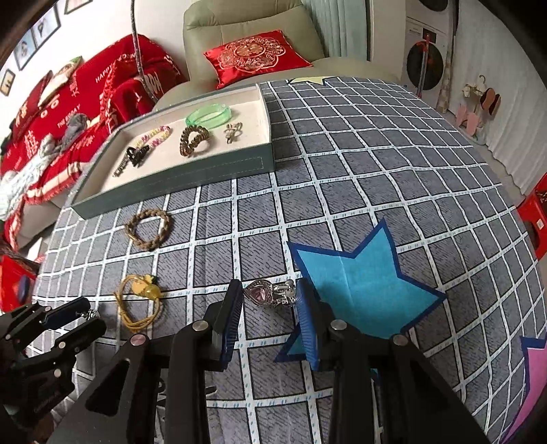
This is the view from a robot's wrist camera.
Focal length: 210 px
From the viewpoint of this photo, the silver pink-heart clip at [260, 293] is 12.9 cm away.
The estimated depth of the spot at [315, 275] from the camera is 14.6 cm.
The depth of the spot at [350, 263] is 14.6 cm.
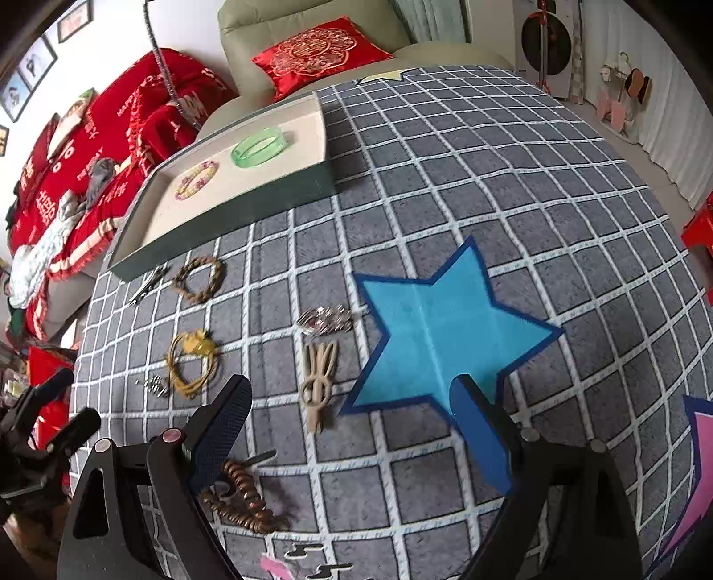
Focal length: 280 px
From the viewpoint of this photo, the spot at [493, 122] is 22.4 cm away.
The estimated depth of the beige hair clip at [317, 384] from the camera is 15.0 cm.
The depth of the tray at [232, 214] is 21.7 cm.
